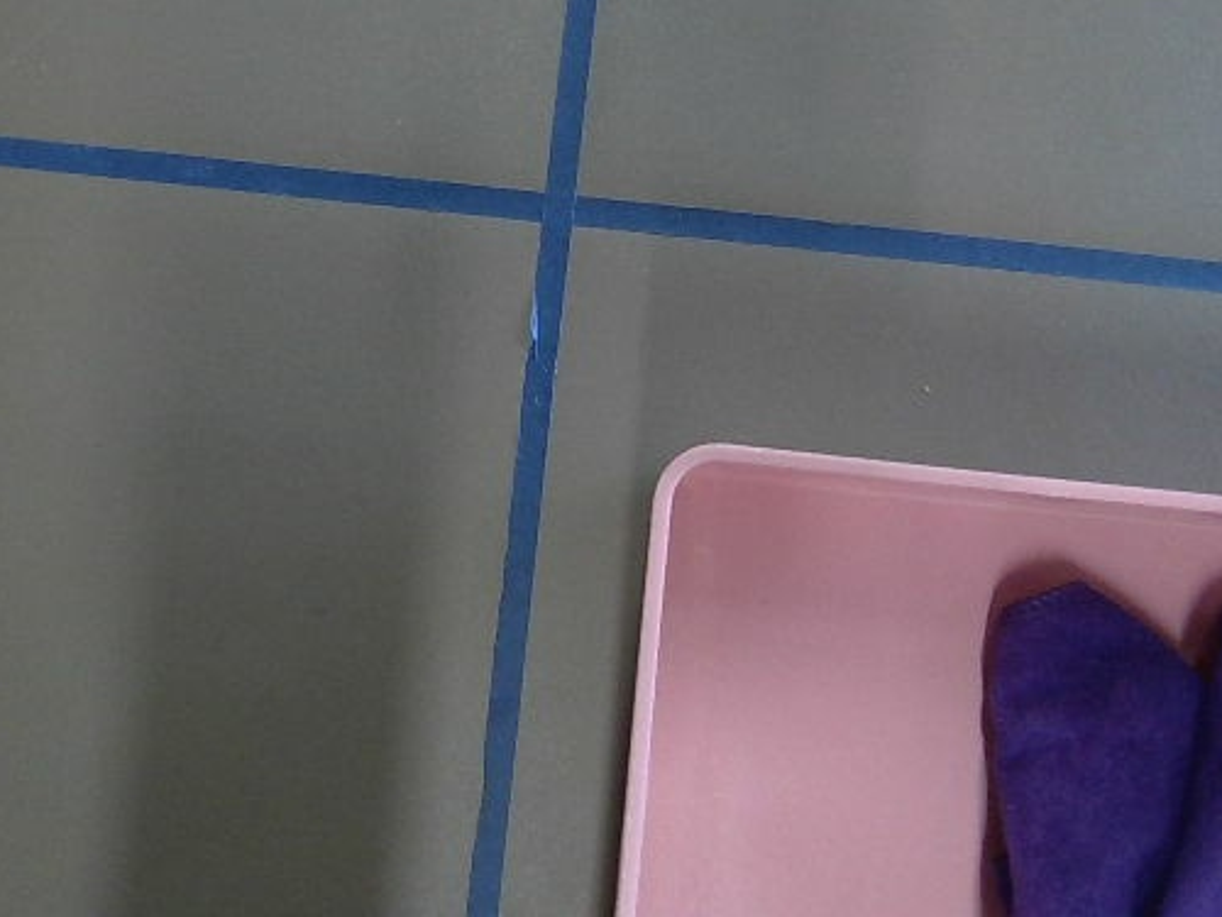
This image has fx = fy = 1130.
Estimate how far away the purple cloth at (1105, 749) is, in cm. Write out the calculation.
Actual size: about 5.6 cm
Edges: (993, 749), (1191, 749)
Apparent size = 1191 - 993 = 198 px
Depth = focal length * actual size / apparent size = 1130 * 5.6 / 198 = 32.0 cm
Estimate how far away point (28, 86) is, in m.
0.381
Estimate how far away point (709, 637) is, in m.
0.365
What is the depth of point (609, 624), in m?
0.368
